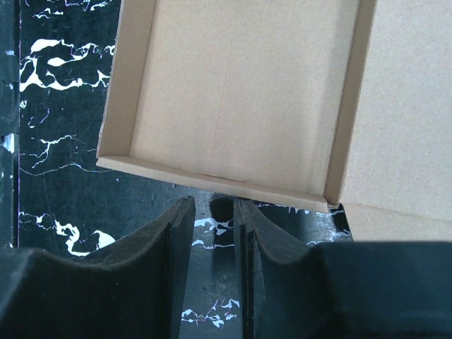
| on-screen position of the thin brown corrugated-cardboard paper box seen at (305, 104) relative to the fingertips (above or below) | above |
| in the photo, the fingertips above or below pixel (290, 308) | above |
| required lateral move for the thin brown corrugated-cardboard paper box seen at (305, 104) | right |
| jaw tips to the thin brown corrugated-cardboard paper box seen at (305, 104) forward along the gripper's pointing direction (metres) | 0.051 |
